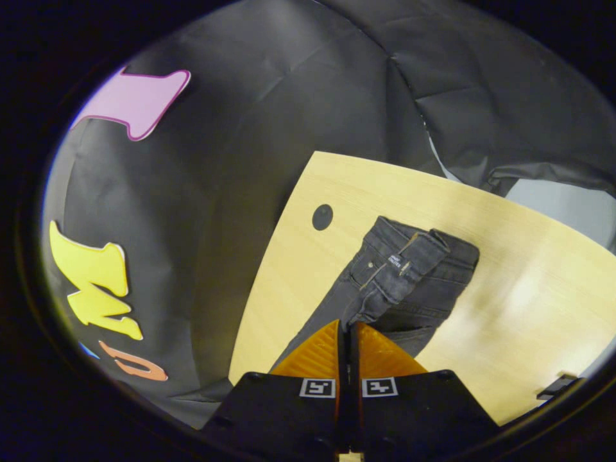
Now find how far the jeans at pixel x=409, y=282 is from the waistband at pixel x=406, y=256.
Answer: 2 cm
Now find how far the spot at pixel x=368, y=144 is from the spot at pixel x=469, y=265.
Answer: 45 cm
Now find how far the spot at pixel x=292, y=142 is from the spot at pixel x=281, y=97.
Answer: 12 cm
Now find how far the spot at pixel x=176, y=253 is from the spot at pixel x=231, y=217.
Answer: 15 cm
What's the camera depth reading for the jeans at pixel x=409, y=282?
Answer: 13 cm
